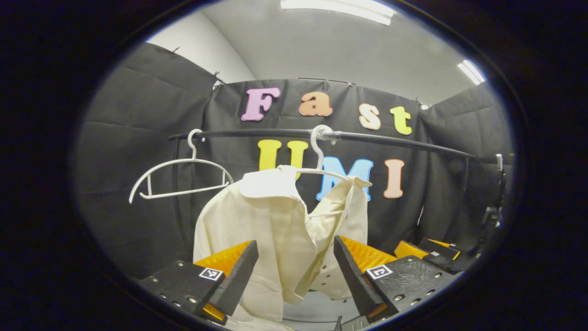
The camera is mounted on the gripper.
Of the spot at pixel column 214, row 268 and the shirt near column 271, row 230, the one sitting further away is the shirt near column 271, row 230.
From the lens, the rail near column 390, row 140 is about 24.3 centimetres away.
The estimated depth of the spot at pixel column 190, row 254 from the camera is 70.5 centimetres.
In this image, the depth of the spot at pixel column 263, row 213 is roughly 21.0 centimetres.
